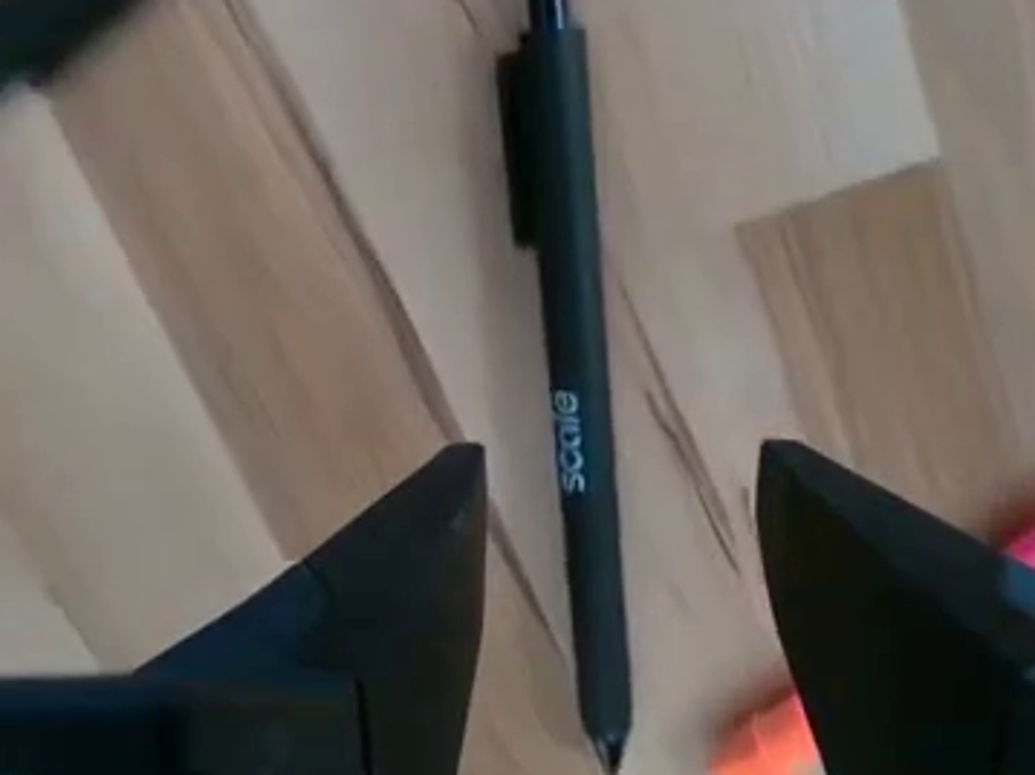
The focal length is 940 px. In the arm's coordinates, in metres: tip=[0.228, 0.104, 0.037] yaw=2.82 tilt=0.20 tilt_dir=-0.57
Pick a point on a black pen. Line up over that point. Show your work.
Black pen: at (568, 362)
Spot straight below the gripper: (666, 345)
Error right in the picture: about -0.014 m
Error up in the picture: about -0.002 m
Picture right, in the arm's axes = (cos(yaw), sin(yaw)) = (cos(2.82), sin(2.82)) = (-0.949, 0.316)
Picture up, in the arm's axes = (-sin(yaw), cos(yaw)) = (-0.316, -0.949)
Move = error right * picture right + error up * picture up = -0.014 * (-0.949, 0.316) + (-0.002) * (-0.316, -0.949) = (0.014, -0.003) m
Target = tip + move = (0.228, 0.104) + (0.014, -0.003) = (0.242, 0.101) m
Length of the move = sqrt(0.014^2 + (-0.003)^2) = 0.014 m
Already lined up (within 0.02 m)? 0.014 < 0.02, so yes
